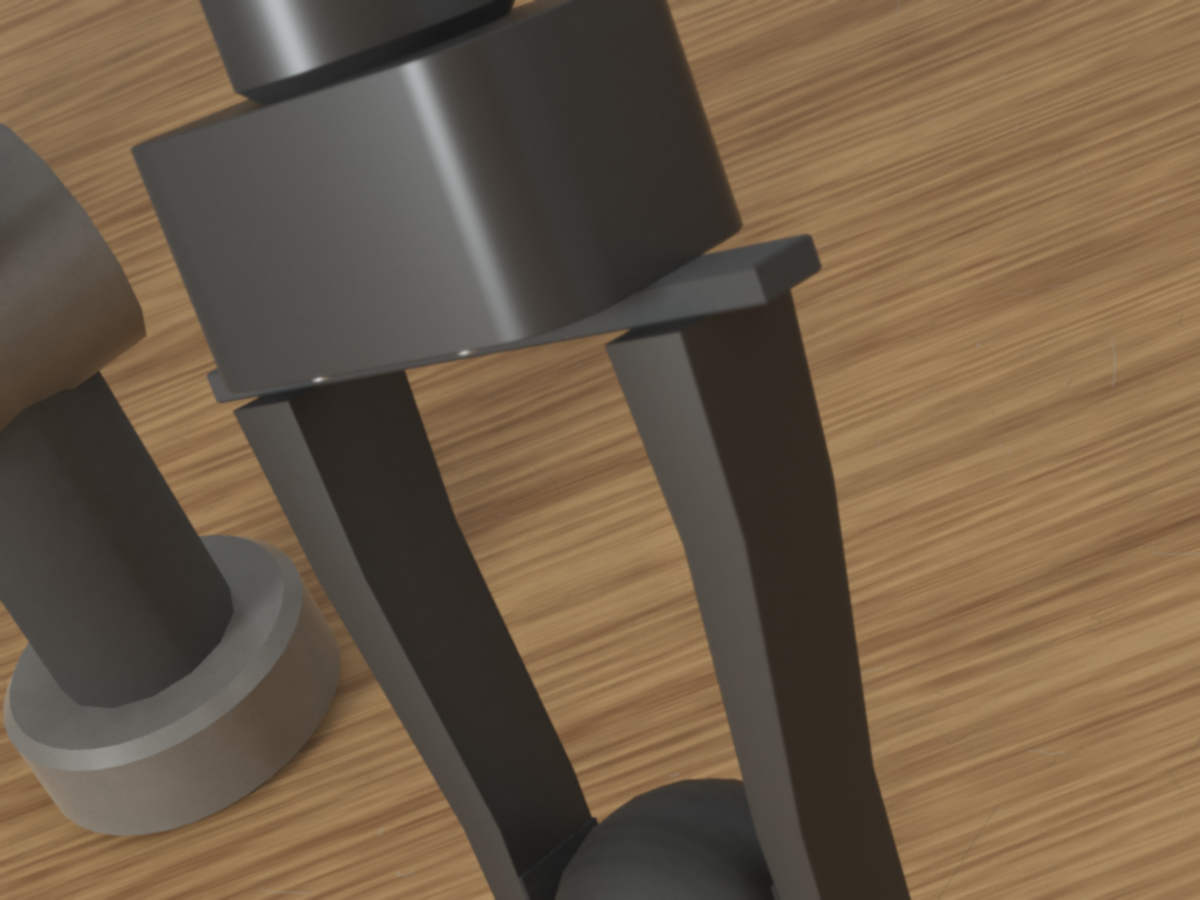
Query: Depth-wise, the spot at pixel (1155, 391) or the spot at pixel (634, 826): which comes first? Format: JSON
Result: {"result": "spot at pixel (634, 826)"}
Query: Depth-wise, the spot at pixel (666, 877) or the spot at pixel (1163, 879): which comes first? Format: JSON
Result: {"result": "spot at pixel (666, 877)"}
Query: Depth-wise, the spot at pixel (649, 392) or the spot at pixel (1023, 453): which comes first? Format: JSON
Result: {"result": "spot at pixel (649, 392)"}
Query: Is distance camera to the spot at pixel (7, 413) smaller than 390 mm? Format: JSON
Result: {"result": false}
